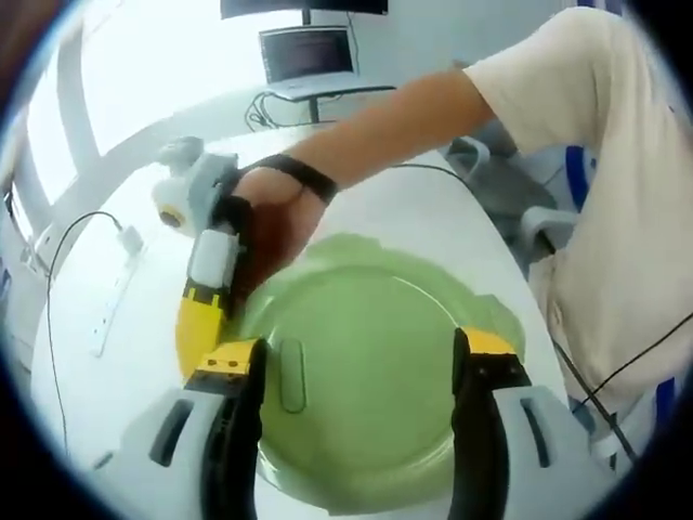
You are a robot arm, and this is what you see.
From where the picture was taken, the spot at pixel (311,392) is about 10.6 cm away.
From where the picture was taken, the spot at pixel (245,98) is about 89.2 cm away.
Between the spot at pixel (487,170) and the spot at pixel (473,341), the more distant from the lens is the spot at pixel (487,170).
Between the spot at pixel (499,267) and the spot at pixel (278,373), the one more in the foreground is the spot at pixel (278,373).
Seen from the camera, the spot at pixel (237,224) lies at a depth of 13.0 cm.
